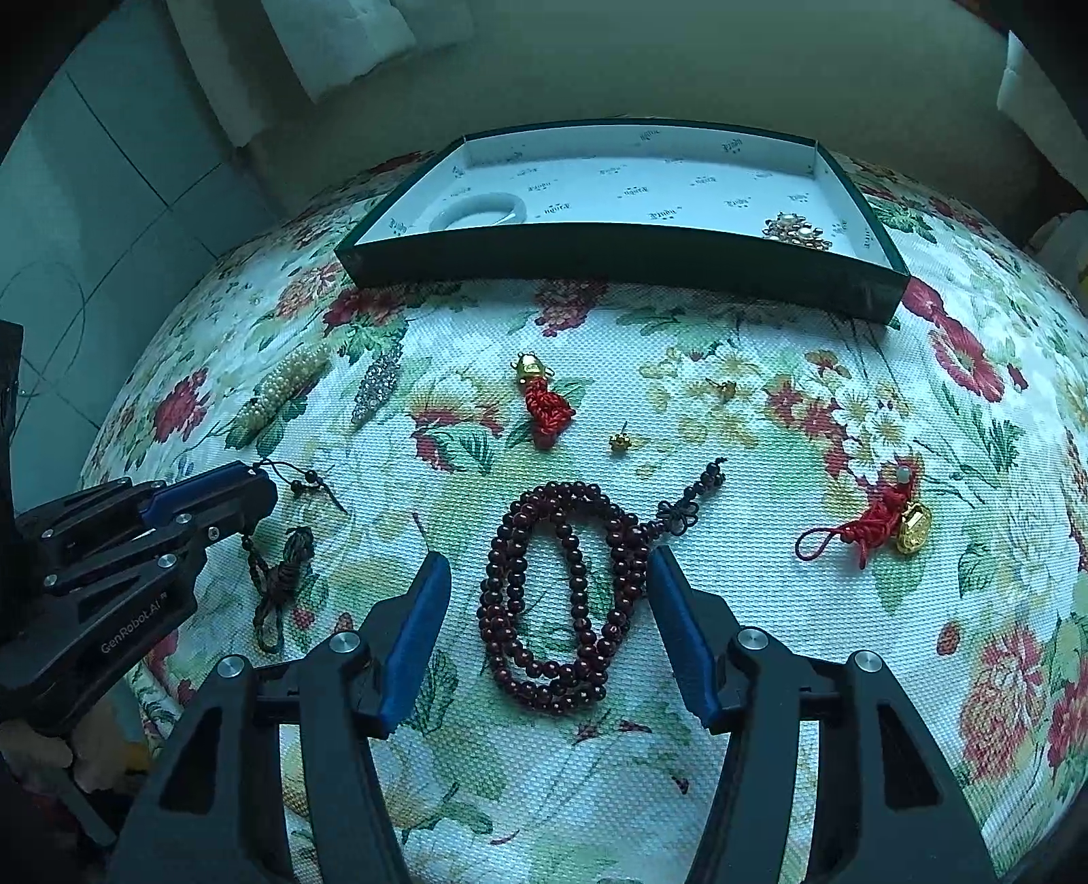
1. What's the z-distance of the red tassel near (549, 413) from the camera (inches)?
6.2 in
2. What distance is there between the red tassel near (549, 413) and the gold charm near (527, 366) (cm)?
2.9 cm
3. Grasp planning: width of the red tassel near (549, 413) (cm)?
1.6 cm
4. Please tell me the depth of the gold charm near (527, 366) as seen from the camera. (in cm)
17.3 cm
